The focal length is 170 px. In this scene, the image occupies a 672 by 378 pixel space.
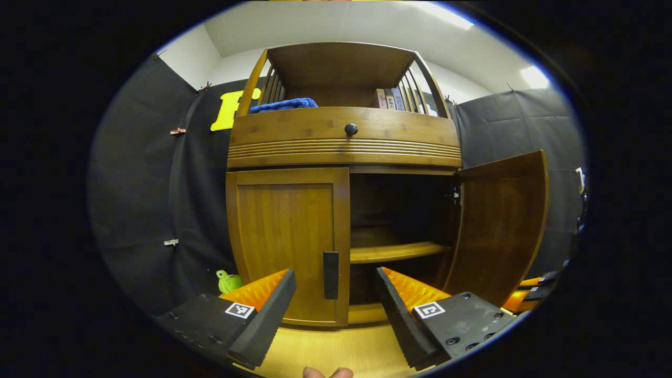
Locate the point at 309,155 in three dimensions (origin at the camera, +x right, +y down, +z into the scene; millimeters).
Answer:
(-52, -86, 336)

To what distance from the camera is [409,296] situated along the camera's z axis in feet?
0.282

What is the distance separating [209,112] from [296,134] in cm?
86.8

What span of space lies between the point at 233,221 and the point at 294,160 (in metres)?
0.213

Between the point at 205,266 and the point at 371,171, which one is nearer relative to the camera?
the point at 371,171

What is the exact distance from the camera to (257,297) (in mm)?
86

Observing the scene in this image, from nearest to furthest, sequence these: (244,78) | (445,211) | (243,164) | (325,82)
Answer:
(243,164), (445,211), (325,82), (244,78)

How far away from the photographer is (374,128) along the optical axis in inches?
13.21

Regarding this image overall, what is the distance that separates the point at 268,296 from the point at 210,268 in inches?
41.13

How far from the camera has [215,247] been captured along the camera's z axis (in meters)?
0.727

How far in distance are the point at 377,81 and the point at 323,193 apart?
2.365 ft

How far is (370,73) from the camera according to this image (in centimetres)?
56.9

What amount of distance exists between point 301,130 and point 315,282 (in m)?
0.396

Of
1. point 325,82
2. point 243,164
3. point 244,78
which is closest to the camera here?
point 243,164

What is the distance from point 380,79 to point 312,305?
1.027 m

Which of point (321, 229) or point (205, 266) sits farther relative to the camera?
point (205, 266)

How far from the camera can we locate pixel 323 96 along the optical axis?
71.8 cm

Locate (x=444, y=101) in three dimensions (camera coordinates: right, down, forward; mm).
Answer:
(311, -294, 333)

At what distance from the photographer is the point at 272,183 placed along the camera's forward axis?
1.098 ft

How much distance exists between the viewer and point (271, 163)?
334 millimetres

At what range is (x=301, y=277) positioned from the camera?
1.136 ft

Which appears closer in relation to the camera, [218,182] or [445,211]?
[445,211]

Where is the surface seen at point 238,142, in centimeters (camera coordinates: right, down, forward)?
(-22.8, -13.4, 33.3)
